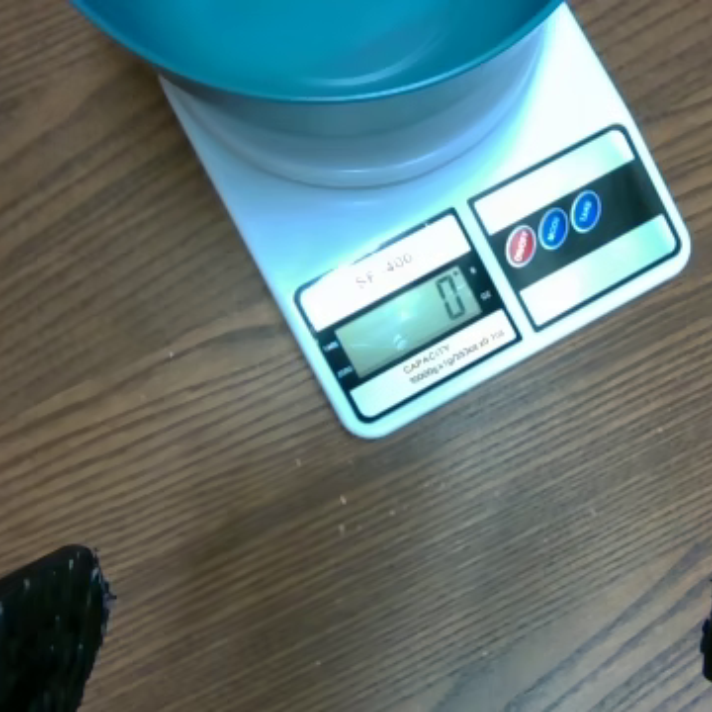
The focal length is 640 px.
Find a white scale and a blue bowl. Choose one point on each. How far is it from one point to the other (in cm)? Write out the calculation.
White scale: pixel (449, 236), depth ≈ 23.6 cm
Blue bowl: pixel (279, 50), depth ≈ 21.5 cm
Difference in the image plane ≈ 8.2 cm
Depth difference = 23.6 − 21.5 = 2.1 cm
Total distance = √(difference in the image plane² + depth difference²) = √(8.2² + 2.1²) = 8.5 cm
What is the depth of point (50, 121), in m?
0.25
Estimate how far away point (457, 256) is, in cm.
23.7
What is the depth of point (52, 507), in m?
0.24
